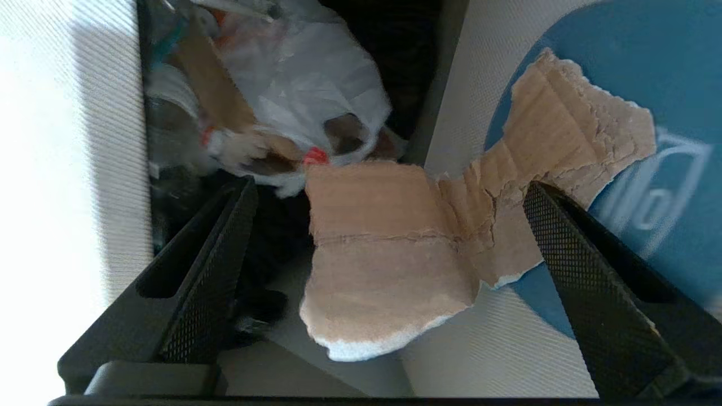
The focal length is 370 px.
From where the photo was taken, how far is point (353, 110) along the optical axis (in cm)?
31.9

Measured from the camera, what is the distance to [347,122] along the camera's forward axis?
1.065 feet

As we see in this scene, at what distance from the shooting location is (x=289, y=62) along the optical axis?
0.30 metres

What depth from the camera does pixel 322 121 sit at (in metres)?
0.32
